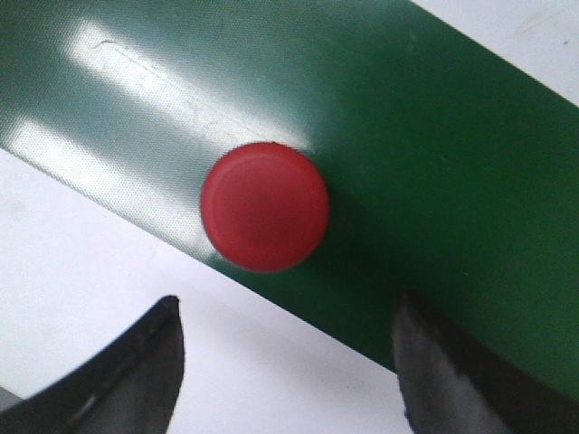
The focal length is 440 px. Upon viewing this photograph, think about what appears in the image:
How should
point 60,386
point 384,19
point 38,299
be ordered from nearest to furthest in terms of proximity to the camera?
point 60,386, point 384,19, point 38,299

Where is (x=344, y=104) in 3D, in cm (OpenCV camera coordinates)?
(2.6, -4.5, 19.7)

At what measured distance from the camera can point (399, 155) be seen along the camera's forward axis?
200mm

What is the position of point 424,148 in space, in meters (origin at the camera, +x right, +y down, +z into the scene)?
(0.062, -0.026, 0.200)

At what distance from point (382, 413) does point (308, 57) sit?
22.2 cm

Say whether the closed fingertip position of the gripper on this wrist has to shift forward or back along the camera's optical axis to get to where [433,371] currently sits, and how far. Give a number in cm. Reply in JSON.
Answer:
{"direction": "back", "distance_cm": 2.7}

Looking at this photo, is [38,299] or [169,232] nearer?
[169,232]

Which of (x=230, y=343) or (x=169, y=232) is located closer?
(x=169, y=232)

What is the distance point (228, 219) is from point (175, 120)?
0.086 metres

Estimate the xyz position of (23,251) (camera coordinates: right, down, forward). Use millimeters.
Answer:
(-161, 28, 275)

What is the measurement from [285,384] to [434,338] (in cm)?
21.4

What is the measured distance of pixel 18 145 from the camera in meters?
0.200

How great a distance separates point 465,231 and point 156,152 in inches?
5.66

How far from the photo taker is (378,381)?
0.930 feet

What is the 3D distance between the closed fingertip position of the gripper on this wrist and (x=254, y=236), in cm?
2.9

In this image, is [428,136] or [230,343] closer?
[428,136]

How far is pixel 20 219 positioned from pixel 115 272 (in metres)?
0.066

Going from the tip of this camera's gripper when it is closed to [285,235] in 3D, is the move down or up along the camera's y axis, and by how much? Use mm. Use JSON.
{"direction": "up", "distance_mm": 23}

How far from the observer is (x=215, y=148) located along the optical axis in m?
0.199

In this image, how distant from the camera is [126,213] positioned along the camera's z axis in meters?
0.201

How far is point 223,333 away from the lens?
279mm

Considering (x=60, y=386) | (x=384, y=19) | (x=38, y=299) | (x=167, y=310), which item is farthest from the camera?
(x=38, y=299)

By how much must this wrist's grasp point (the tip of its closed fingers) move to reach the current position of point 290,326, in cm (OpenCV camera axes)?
(0.0, 4.4, 16.3)

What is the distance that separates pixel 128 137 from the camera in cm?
19.9

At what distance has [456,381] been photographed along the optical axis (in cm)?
7.9

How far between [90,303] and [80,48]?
154 millimetres

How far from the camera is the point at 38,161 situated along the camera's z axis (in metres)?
0.199
